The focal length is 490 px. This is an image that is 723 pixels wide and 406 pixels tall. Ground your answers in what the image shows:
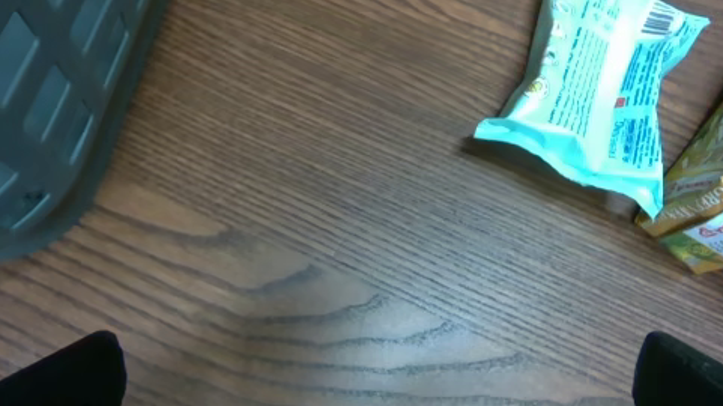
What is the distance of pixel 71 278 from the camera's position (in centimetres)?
20.0

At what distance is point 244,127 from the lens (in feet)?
0.743

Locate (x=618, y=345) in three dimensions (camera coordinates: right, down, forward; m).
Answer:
(0.111, 0.061, 0.209)

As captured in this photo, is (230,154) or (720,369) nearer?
(720,369)

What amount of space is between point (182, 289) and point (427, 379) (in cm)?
10.6

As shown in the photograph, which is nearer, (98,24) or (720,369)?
(720,369)

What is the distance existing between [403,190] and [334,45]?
0.273 ft

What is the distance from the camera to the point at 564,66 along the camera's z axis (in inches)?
8.59

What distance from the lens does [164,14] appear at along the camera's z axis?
24.2cm

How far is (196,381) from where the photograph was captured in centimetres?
19.3

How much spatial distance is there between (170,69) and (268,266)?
0.107m

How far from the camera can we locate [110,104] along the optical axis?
189 mm

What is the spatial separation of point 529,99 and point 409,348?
0.119 m

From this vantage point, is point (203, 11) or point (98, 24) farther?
point (203, 11)

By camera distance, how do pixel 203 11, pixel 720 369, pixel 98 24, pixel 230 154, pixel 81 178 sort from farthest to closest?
pixel 203 11 → pixel 230 154 → pixel 81 178 → pixel 98 24 → pixel 720 369

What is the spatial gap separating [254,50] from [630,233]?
201mm

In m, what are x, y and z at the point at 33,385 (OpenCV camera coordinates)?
(-0.049, 0.027, 0.074)

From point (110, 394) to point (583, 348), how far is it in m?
0.184

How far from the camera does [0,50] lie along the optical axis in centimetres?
12.3

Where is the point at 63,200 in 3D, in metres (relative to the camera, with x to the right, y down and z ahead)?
(-0.112, -0.001, 0.186)

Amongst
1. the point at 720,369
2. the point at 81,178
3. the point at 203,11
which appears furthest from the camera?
the point at 203,11

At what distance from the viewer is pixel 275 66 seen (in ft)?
0.780

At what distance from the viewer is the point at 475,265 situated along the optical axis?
215 mm
